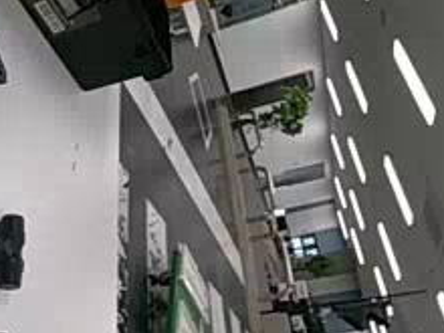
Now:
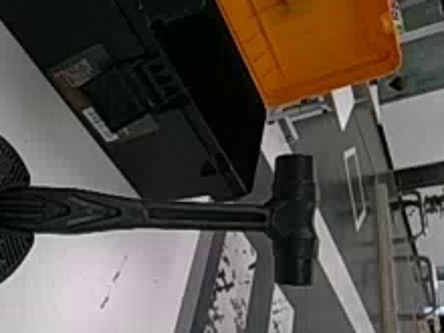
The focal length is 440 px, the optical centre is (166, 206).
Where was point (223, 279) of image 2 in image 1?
hidden
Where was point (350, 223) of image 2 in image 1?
[201, 143]
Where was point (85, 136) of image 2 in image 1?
[34, 30]
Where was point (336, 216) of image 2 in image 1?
[190, 139]
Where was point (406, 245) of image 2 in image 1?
[245, 159]
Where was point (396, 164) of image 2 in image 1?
[232, 87]
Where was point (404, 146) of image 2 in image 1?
[238, 70]
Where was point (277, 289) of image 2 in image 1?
[149, 204]
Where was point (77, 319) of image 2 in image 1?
[62, 175]
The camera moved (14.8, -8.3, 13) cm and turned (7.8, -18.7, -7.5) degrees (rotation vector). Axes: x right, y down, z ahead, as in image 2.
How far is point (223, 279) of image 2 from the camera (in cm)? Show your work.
Same point in image 1: hidden, so can't triangulate
Depth by eye ~ 238.5 cm
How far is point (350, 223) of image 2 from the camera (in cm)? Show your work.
Same point in image 1: (201, 143)
Lens distortion: small
With the camera's turn undone = (201, 143) rotated by (-7.8, 18.7, 7.5) degrees = (358, 216)
Shift in x = 358 - 350 = 8 px, too small to triangulate
Depth by eye ~ 564.9 cm
